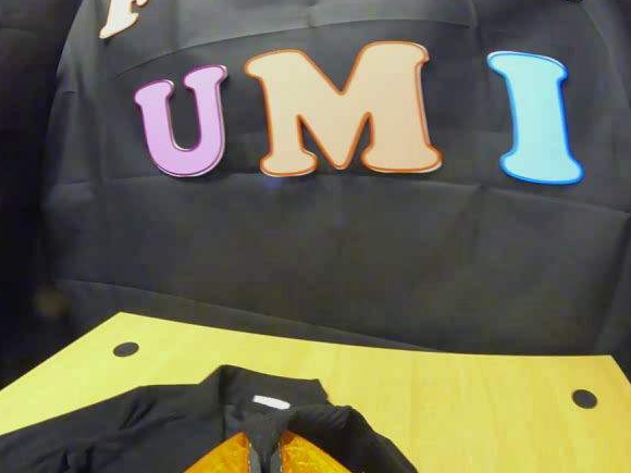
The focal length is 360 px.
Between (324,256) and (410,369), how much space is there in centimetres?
31.0

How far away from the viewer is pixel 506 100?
22.33 inches

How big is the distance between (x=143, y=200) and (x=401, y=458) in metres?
0.866

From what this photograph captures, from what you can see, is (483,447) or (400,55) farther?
(400,55)

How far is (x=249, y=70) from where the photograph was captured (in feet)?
2.332

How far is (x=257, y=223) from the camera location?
0.773 m

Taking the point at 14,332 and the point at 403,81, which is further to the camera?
the point at 14,332

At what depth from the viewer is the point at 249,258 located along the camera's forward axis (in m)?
0.792

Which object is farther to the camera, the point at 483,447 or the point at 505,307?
the point at 505,307

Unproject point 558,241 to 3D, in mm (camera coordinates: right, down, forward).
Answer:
(467, -18, 573)

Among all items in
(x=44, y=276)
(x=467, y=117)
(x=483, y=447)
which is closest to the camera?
(x=483, y=447)

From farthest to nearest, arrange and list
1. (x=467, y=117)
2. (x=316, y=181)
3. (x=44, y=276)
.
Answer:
(x=44, y=276) → (x=316, y=181) → (x=467, y=117)

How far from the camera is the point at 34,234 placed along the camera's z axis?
2.956 feet

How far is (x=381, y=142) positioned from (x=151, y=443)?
2.191 feet

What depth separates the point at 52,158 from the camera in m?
0.935

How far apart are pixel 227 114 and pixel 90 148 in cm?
47.8

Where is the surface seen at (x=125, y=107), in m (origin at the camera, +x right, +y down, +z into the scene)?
(-0.486, -0.433, 0.830)

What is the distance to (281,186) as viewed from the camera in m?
0.741

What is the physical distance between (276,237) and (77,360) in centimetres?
50.0

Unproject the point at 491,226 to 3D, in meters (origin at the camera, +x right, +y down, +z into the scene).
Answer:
(0.329, -0.036, 0.617)

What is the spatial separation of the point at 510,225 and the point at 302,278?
445mm

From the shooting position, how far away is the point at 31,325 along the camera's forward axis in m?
0.864

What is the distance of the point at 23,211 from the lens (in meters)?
0.848
